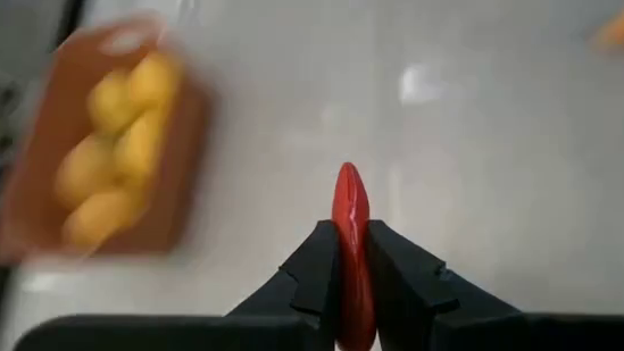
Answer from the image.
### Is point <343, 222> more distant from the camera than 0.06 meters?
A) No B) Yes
B

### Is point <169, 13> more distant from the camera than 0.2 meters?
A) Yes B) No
A

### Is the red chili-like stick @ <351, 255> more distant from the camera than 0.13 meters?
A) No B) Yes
A

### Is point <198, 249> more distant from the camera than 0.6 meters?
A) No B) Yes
A

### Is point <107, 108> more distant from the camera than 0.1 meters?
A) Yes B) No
A

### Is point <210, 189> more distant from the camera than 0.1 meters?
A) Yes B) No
A

